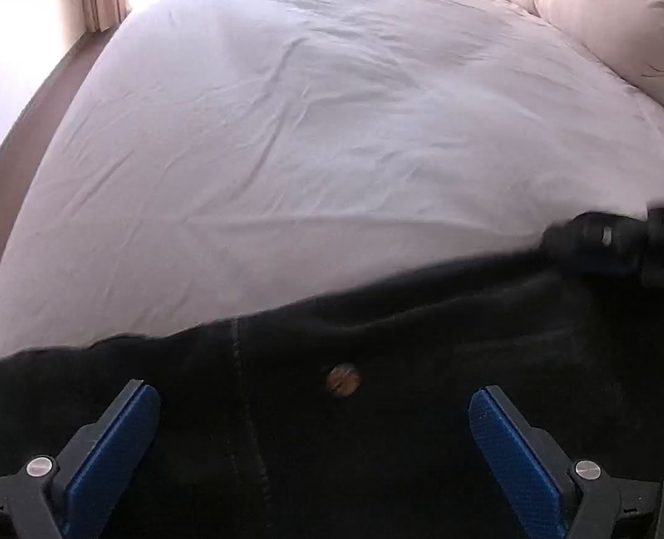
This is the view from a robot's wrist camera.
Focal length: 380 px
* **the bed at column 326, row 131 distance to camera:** 22.3 cm
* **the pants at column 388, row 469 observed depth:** 11.9 cm
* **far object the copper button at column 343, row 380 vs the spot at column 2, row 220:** the spot at column 2, row 220
